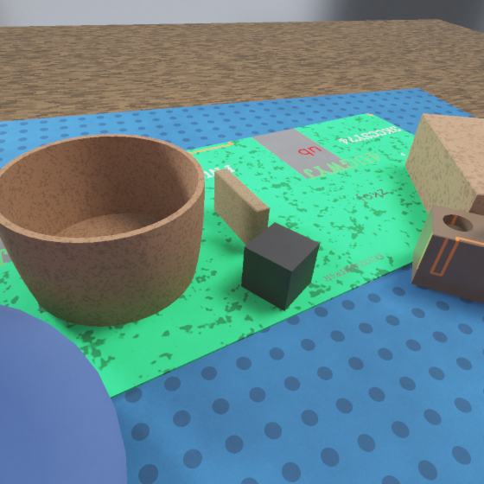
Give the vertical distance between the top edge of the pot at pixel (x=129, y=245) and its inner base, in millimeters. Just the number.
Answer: 60
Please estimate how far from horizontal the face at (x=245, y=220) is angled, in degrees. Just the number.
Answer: 90
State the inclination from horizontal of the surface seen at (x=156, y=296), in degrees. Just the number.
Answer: 82
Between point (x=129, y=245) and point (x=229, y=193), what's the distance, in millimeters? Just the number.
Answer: 116
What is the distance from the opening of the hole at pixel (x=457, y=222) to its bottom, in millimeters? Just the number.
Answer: 8
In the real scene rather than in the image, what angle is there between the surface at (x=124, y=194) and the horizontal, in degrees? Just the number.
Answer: 83
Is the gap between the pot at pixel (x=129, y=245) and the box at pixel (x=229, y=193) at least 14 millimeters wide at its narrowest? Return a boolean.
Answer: True
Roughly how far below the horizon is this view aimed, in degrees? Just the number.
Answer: 39
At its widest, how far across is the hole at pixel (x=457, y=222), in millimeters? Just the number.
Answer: 19
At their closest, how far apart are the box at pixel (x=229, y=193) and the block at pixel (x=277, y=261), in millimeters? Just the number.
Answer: 12
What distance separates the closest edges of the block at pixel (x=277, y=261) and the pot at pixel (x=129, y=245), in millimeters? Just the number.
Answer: 28
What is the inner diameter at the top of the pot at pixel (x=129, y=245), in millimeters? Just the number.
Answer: 111
